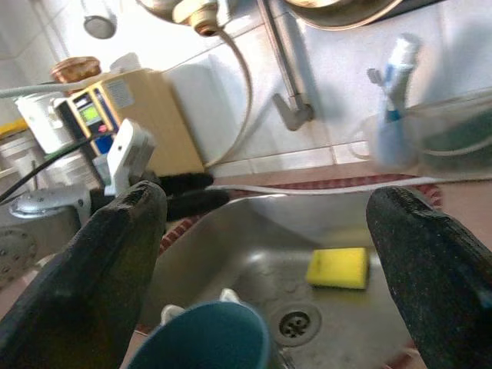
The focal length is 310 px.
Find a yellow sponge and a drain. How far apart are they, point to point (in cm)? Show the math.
Yellow sponge: pixel (334, 267), depth ≈ 52.9 cm
Drain: pixel (294, 322), depth ≈ 49.9 cm
Difference across the image ≈ 10.8 cm
Depth difference = 52.9 - 49.9 = 3.0 cm
Total distance = sqrt(difference across the image^2 + depth difference^2) = sqrt(10.8^2 + 3.0^2) = 11.2 cm
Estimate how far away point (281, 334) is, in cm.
48.5
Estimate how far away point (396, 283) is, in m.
0.083
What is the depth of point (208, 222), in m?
0.623
